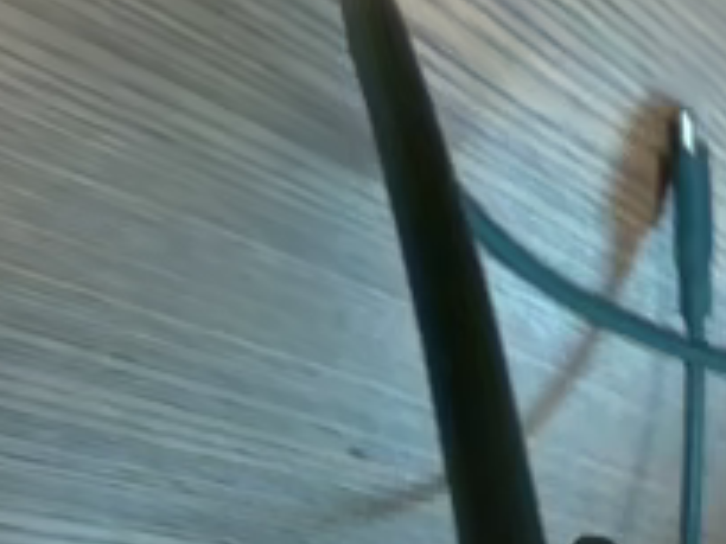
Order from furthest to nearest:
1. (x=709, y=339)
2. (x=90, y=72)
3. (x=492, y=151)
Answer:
(x=709, y=339), (x=492, y=151), (x=90, y=72)

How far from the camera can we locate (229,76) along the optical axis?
6.64 inches

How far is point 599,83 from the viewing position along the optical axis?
7.96 inches

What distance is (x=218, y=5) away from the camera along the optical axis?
16.4 cm

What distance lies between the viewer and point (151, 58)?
0.163 metres

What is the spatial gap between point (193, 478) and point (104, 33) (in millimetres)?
74

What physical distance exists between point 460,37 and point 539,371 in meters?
0.072

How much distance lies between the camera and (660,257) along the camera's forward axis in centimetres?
22.8

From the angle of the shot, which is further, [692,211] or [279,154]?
[692,211]

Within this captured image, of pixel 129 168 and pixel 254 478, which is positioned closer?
pixel 129 168

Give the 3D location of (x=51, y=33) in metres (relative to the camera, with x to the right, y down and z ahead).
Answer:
(-0.039, -0.031, 0.155)

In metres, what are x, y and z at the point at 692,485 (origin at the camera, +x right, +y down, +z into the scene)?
(0.076, 0.050, 0.263)

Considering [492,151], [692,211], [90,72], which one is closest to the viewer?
[90,72]

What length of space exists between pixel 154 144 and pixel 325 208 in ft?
0.099

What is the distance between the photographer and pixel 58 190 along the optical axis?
165mm

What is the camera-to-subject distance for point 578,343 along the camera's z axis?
0.742 feet

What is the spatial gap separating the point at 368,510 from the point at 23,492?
6.2 cm

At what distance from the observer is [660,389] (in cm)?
24.5

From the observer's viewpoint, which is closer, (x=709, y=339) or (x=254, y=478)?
(x=254, y=478)

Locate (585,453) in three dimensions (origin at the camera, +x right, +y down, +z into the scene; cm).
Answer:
(4.7, 3.8, 24.0)

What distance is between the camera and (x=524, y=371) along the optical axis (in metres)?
0.222

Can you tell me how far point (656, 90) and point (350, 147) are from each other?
6.4 centimetres

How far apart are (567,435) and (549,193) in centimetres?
5.6
